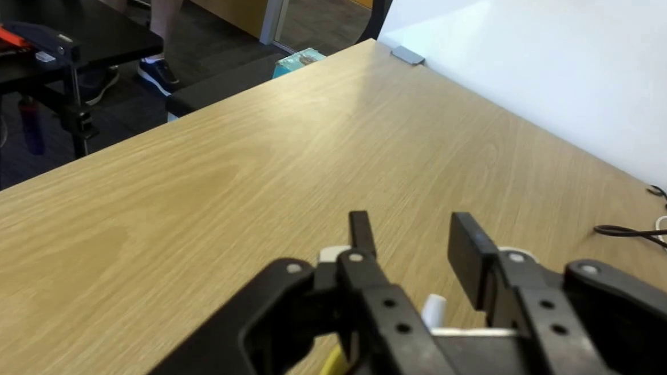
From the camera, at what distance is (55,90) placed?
0.520m

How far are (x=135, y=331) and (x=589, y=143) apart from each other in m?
0.792

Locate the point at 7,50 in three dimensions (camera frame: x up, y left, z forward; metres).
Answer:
(0.151, 0.356, 0.465)

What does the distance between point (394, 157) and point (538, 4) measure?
1.406ft

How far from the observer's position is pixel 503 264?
0.405 ft

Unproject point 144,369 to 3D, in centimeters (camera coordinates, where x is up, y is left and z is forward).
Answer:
(-10.8, 11.2, 25.0)

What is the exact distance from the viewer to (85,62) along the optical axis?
0.510 metres

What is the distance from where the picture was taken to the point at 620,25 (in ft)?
2.192

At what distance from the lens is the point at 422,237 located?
42.2 centimetres

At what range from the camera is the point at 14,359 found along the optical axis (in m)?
0.234

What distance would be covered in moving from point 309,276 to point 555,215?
1.704 ft

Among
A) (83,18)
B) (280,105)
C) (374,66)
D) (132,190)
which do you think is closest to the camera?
(132,190)

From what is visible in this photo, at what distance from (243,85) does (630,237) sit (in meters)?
0.777

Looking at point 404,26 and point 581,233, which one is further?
point 404,26

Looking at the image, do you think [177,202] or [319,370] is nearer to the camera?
[319,370]

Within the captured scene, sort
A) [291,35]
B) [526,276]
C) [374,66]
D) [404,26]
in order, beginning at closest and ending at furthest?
1. [526,276]
2. [374,66]
3. [404,26]
4. [291,35]

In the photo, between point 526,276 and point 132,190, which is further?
point 132,190

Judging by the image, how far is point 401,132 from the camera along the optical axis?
1.893 feet

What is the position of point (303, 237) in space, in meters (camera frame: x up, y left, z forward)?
(-0.044, 0.026, 0.370)

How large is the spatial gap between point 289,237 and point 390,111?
1.049 feet

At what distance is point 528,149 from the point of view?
67.6cm

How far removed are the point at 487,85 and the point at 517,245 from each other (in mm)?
435

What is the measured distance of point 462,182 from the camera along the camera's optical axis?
1.740 feet
